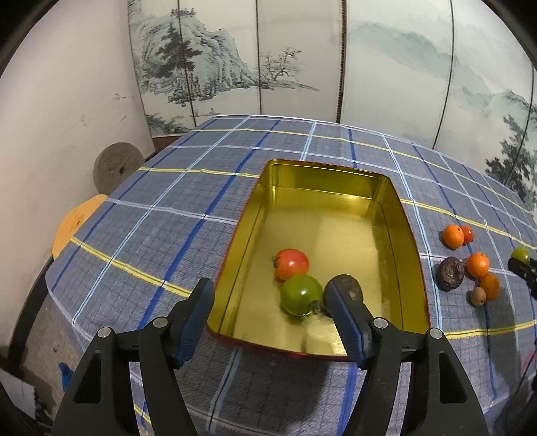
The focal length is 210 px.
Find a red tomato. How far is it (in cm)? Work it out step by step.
Pixel: (291, 263)
Opposite edges: (274, 268), (307, 257)
Span in the image = √((307 − 274)² + (268 − 257)²) = 35 px
Physical span ≈ 3.3 cm
Depth = focal length × physical span ÷ span in the image = 210 × 3.3 ÷ 35 = 19.8 cm
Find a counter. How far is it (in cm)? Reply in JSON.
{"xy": [161, 214], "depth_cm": 28.2}
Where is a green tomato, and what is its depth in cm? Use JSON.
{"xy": [301, 294], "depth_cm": 16.1}
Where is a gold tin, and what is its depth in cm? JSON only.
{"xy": [411, 241], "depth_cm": 17.5}
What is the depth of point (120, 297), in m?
0.187
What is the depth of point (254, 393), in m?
0.128
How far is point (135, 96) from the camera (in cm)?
114.8
